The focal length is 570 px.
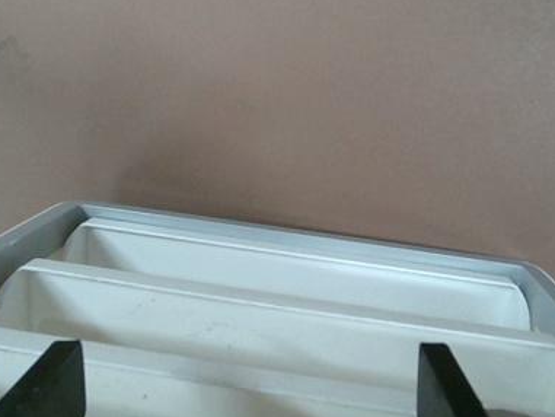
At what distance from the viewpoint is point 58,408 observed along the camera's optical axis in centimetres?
13.9

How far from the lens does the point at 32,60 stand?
1.129ft

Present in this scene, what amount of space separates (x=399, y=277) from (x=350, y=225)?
0.044m

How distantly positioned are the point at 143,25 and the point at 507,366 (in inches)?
10.44

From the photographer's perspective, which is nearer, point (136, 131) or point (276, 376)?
point (276, 376)

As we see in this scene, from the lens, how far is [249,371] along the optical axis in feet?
0.650

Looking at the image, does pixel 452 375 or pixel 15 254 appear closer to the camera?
pixel 452 375

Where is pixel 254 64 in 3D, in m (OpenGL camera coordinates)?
(-0.014, 0.084, -0.324)

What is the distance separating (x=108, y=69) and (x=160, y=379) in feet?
0.694

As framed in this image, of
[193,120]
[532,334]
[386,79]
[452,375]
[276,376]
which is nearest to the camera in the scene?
[452,375]

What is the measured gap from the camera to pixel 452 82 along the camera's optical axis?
31.0 cm

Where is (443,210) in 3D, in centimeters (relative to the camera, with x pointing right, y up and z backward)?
(9.7, -0.1, -33.0)

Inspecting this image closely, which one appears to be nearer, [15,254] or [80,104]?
[15,254]

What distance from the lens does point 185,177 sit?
0.348 m

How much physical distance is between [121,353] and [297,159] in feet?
0.558

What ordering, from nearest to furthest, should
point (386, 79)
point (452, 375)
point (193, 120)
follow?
point (452, 375) < point (386, 79) < point (193, 120)

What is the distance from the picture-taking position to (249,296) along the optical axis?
0.263m

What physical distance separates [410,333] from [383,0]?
0.582 ft

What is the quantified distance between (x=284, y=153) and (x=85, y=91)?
12.9 centimetres

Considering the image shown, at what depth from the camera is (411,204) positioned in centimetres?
33.2

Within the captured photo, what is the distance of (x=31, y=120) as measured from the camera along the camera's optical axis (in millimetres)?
355

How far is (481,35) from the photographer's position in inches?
11.86

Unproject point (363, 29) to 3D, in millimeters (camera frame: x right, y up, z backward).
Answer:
(48, 101, -310)
